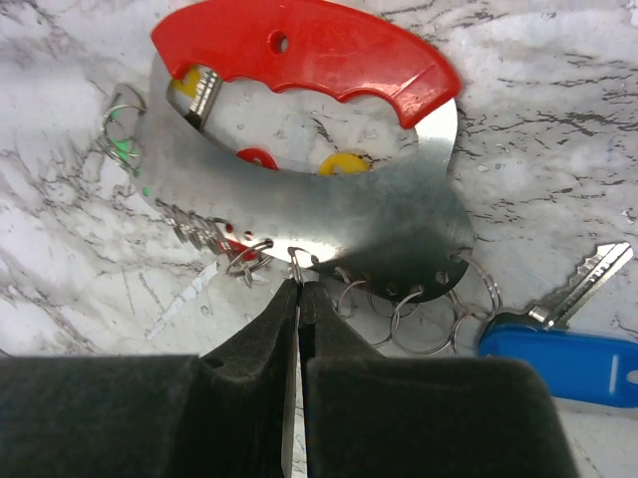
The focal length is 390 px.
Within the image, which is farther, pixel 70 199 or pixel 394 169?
pixel 70 199

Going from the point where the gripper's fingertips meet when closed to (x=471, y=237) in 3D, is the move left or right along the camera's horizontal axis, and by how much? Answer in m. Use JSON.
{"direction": "right", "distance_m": 0.053}

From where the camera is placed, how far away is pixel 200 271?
7.64 inches

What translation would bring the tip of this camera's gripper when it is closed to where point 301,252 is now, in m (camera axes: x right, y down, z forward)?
(-0.001, -0.014, 0.001)

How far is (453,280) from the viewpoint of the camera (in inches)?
4.98

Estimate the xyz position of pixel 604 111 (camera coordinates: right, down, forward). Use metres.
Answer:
(0.070, -0.032, 0.096)

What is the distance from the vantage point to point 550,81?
100 mm

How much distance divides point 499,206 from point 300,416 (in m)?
0.092

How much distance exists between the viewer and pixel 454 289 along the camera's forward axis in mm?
131

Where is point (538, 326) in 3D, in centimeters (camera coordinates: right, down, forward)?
(6.7, 2.6, 12.0)

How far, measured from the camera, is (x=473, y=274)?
126 mm

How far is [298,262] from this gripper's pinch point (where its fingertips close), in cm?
1.1

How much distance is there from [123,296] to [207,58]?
16.1 cm

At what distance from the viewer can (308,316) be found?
0.105 meters

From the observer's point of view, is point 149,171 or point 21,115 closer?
point 149,171

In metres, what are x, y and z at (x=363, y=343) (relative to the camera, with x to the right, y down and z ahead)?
(0.009, 0.023, 0.087)

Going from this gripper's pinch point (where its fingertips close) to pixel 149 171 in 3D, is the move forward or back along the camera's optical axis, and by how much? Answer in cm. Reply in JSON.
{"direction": "forward", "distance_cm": 3.0}

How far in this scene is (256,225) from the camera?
15.6cm

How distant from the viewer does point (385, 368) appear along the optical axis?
0.034m

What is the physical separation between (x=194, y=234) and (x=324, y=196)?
7.2cm

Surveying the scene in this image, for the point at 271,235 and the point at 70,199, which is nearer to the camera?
the point at 271,235

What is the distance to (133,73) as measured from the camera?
0.572ft

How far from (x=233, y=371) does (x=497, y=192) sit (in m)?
0.090

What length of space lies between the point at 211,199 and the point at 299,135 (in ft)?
0.158

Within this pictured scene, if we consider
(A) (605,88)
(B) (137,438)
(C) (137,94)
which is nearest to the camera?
(B) (137,438)

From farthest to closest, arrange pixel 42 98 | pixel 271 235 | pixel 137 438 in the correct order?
pixel 42 98
pixel 271 235
pixel 137 438

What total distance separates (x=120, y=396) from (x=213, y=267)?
16.0 cm
